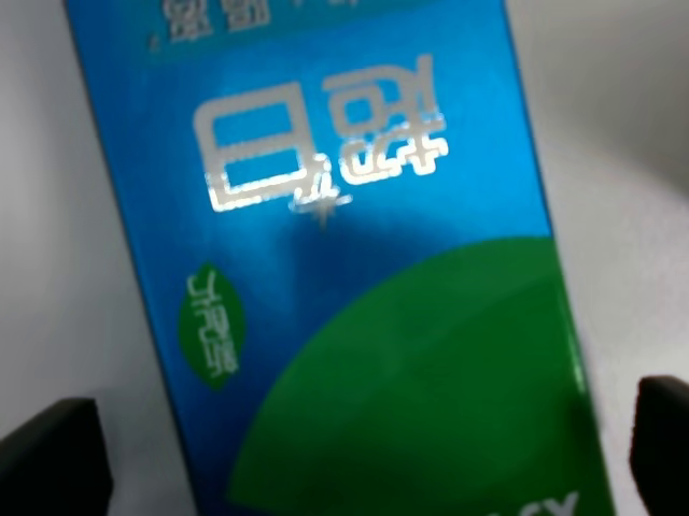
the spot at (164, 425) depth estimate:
0.12 meters
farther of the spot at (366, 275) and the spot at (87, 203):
the spot at (87, 203)
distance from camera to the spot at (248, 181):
0.08 meters
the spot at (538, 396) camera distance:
0.09 meters
